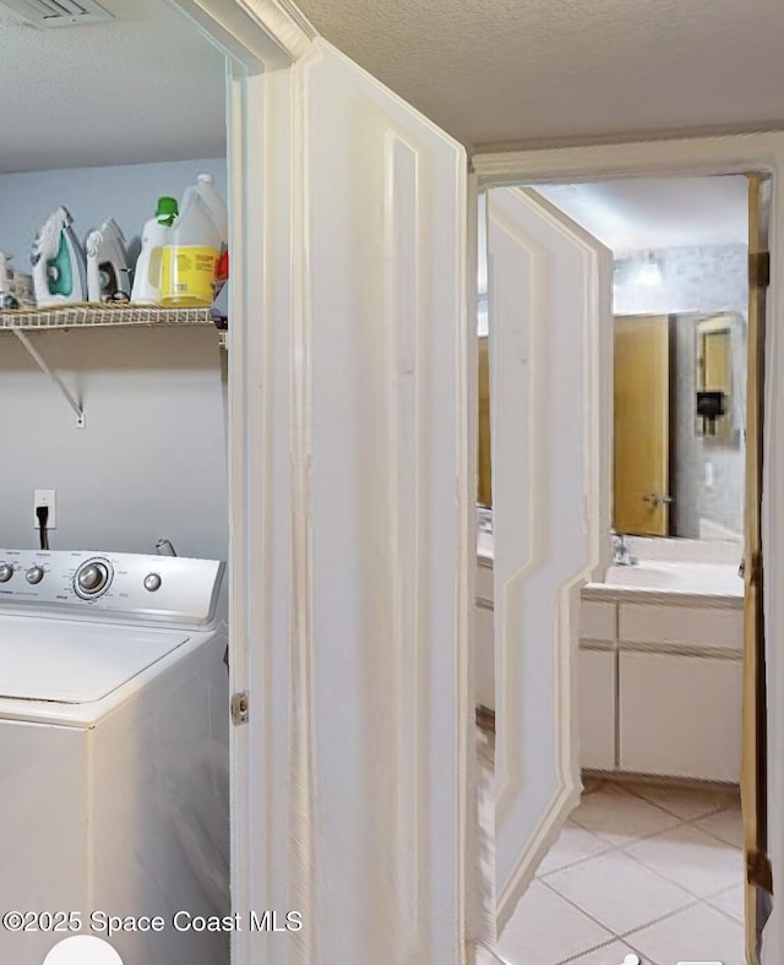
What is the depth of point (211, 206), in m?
1.88
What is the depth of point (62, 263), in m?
1.95
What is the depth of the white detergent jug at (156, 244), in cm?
186.5
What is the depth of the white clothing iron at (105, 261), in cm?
193.5
